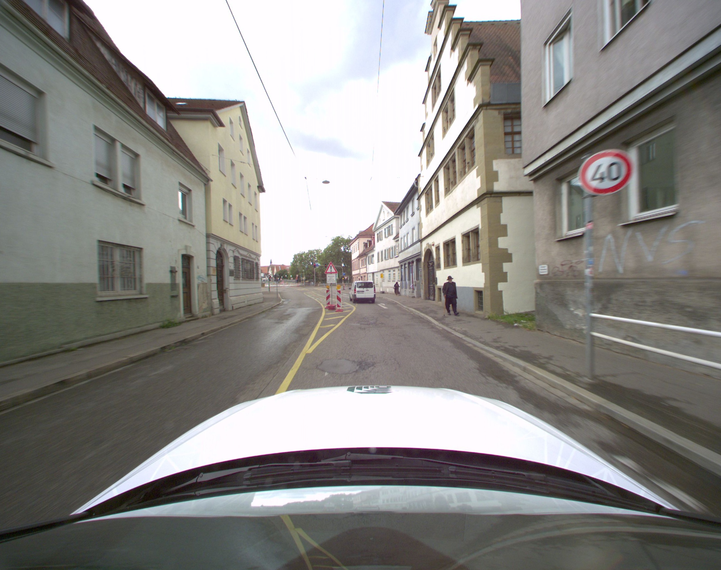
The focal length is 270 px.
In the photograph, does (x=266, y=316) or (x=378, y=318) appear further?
(x=266, y=316)

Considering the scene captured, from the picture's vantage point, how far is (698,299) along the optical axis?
373cm

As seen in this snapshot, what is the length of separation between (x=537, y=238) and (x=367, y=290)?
15361mm

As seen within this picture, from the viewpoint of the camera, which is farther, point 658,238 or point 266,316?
point 266,316

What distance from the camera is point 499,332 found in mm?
7697

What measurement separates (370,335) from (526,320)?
496 centimetres

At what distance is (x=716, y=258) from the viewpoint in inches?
141

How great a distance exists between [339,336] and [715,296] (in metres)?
7.21

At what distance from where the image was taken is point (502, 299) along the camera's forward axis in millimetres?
10121

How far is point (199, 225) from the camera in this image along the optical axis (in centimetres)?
1349

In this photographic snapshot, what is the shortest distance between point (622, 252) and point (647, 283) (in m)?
0.75

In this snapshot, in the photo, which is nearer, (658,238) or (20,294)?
(658,238)

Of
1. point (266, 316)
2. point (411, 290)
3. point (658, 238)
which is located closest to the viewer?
point (658, 238)

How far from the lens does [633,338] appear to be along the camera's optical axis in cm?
468

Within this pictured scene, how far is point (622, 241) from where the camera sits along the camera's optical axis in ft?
16.0

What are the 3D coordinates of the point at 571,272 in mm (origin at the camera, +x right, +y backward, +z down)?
(4665, -6109, -255)

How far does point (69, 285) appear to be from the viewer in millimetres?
6741

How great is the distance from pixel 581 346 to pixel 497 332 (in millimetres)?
2273

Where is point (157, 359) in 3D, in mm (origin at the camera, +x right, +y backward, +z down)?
(-4831, -6253, 1731)

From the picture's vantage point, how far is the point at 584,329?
18.7 feet

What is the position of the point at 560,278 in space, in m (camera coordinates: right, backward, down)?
(4.67, -6.46, -0.12)

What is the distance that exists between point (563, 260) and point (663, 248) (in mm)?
2127

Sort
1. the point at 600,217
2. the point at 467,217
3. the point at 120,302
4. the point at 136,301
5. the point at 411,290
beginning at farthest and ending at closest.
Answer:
the point at 411,290
the point at 467,217
the point at 136,301
the point at 120,302
the point at 600,217
